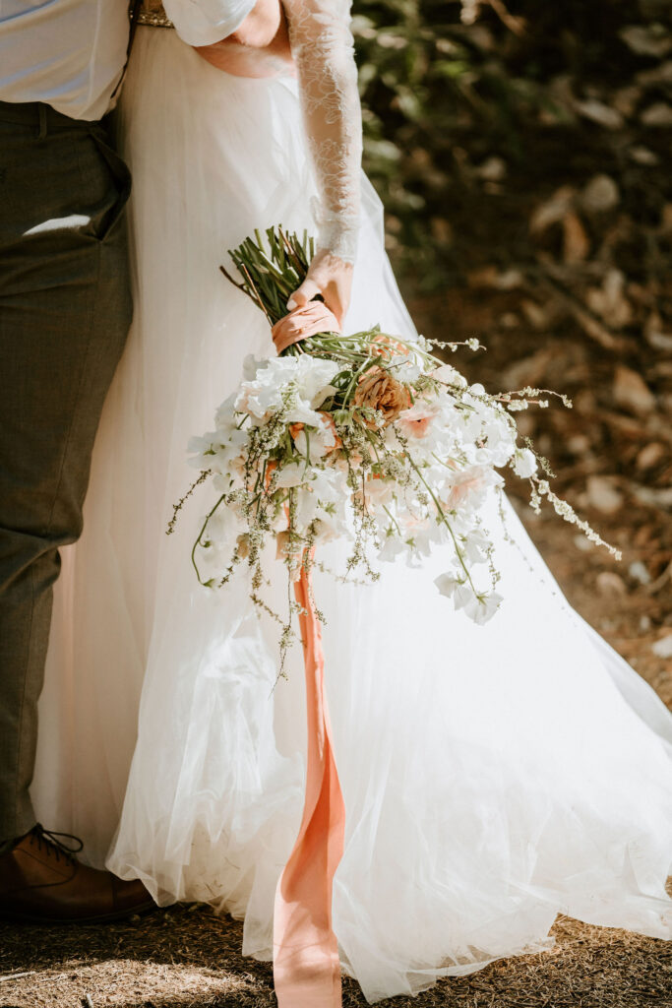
Please give distance of the peach silk ribbon located at (x=303, y=325) from point (x=397, y=715).
A. 0.35 m
B. 0.51 m
B
Camera-to-peach silk ribbon located at (x=303, y=325) range?
A. 1.79 m
B. 1.15 m
A
Which is closer: the bridal bouquet, the trouser pocket?
A. the bridal bouquet
B. the trouser pocket
A
What's the camera's distance to point (x=340, y=239)?
A. 1.87 m
B. 0.98 m
A
